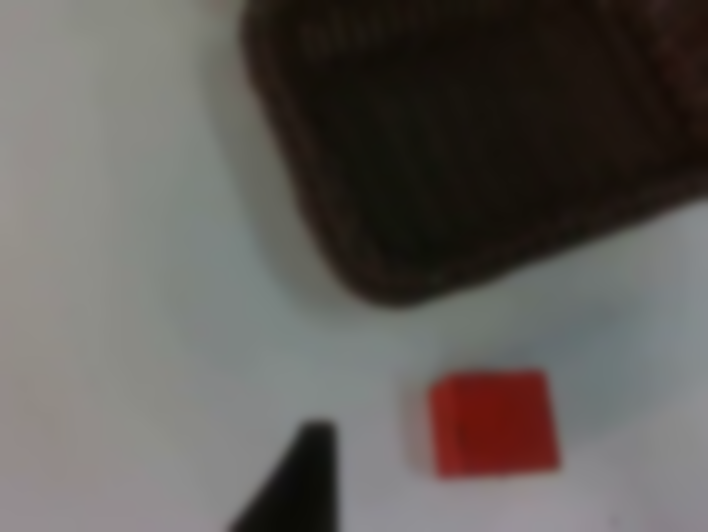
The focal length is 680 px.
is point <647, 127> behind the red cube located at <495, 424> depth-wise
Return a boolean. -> true
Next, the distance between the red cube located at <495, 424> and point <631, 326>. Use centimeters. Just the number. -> 13.0
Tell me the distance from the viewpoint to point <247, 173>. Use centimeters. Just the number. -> 40.9
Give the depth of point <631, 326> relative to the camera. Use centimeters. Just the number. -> 40.7
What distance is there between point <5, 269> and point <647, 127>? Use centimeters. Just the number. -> 38.9
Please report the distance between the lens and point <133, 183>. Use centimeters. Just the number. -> 39.7
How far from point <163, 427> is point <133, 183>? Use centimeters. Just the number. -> 14.0
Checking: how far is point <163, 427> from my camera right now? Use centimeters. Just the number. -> 35.5
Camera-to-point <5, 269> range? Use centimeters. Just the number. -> 37.2
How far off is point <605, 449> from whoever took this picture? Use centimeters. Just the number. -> 38.1
